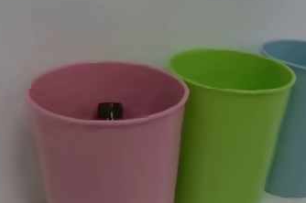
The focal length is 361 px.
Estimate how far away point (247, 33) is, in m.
0.573
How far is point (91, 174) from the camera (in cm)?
34.0
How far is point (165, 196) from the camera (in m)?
0.406
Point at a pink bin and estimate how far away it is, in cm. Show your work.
Position in the image: (110, 185)
Edge pixels: (42, 173), (176, 173)
Size in pixels = 176 − 42 = 134 px
Physical size ≈ 14.2 cm
Distance = focal length × physical size ÷ size in pixels = 361 × 14.2 ÷ 134 = 38.3 cm
